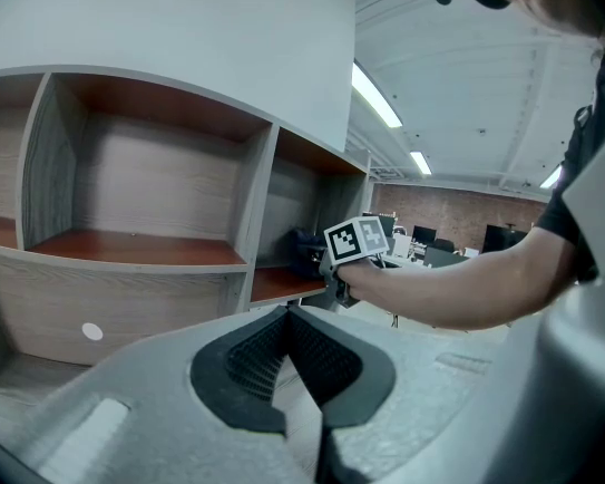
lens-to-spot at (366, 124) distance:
2.577 m
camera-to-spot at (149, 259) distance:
0.163 m
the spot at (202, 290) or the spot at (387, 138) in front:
the spot at (202, 290)
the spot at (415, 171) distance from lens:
4.070 m
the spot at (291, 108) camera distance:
0.345 m
